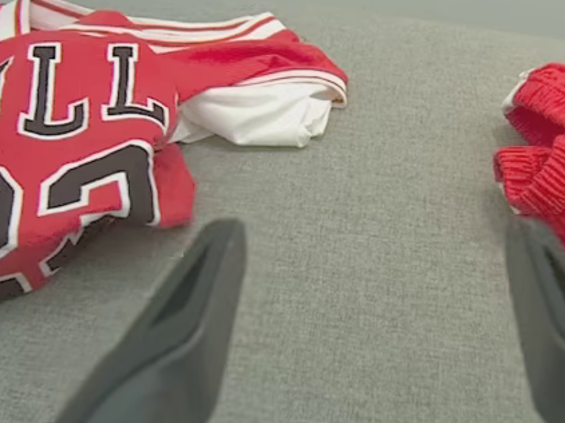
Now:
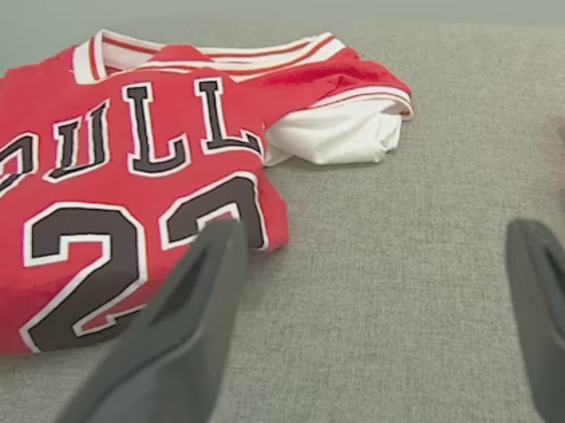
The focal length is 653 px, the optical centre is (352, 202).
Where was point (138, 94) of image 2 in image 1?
[45, 53]
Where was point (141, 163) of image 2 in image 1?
[33, 124]
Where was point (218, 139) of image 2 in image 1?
[121, 106]
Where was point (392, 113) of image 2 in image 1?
[323, 98]
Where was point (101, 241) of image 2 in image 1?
out of view
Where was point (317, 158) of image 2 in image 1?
[238, 138]
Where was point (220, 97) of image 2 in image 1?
[133, 63]
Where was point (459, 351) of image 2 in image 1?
[354, 346]
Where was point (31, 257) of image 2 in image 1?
out of view
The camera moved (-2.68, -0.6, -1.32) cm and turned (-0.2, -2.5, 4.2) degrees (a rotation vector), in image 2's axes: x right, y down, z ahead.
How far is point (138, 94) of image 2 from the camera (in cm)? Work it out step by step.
In image 1: (45, 53)
Lens distortion: small
With the camera's turn undone = (45, 53) rotated by (0.2, 2.5, -4.2) degrees = (69, 75)
Disparity in x = 69 - 138 = -69 px
Pixels from centre = 69 - 352 = -283 px
Depth = (focal length × move right - pixels from centre × move ahead) / disparity = (653 × (-2.68) - (-283) × (-1.32)) / (-69) = (-1750.04 - 373.56) / (-69) = -2123.6 / (-69) = 30.8 cm
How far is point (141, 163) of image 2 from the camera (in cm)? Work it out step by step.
In image 1: (33, 124)
Lens distortion: small
With the camera's turn undone = (33, 124) rotated by (0.2, 2.5, -4.2) degrees = (63, 145)
Disparity in x = 63 - 141 = -78 px
Pixels from centre = 63 - 352 = -289 px
Depth = (focal length × move right - pixels from centre × move ahead) / disparity = (653 × (-2.68) - (-289) × (-1.32)) / (-78) = (-1750.04 - 381.48) / (-78) = -2131.52 / (-78) = 27.3 cm
